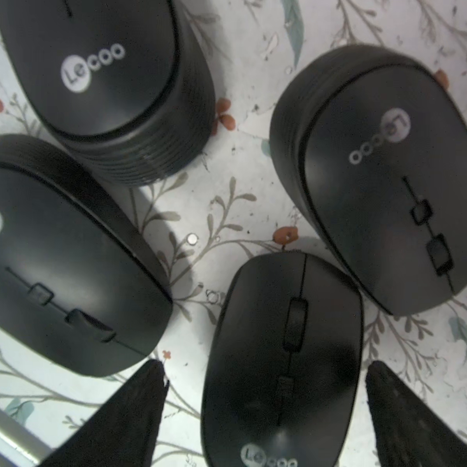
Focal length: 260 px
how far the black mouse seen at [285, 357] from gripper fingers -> 1.1 cm away.
